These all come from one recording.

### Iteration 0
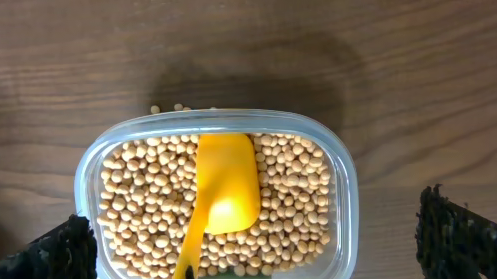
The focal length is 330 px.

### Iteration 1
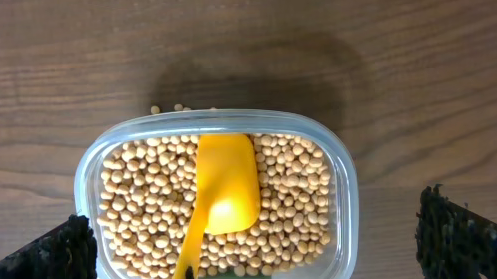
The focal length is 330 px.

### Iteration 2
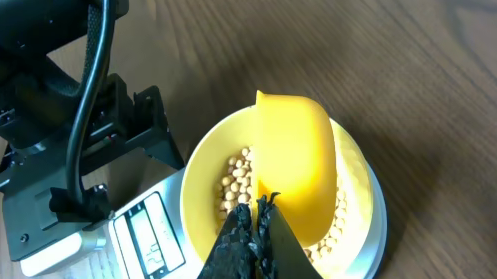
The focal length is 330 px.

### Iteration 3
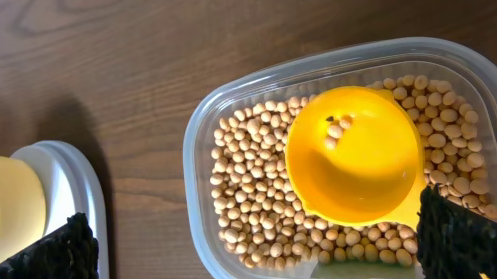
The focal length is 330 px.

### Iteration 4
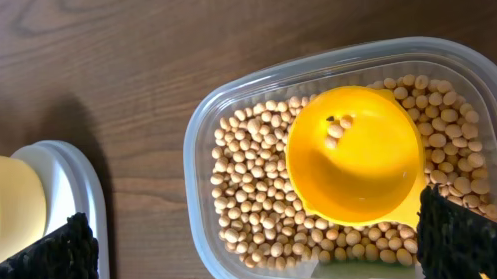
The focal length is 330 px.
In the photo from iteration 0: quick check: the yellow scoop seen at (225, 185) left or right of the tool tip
From what I can see, left.
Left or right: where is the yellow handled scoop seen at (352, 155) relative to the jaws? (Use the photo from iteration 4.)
I'd say right.
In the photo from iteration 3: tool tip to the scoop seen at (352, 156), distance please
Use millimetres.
My estimate: 101 mm.
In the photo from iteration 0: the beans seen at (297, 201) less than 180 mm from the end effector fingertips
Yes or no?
yes
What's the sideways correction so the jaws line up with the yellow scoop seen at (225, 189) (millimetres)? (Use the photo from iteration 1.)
Around 11 mm to the left.
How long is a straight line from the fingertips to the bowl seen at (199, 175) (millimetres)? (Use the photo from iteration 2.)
Estimated at 136 mm.
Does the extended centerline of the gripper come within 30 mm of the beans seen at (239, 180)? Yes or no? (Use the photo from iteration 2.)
no
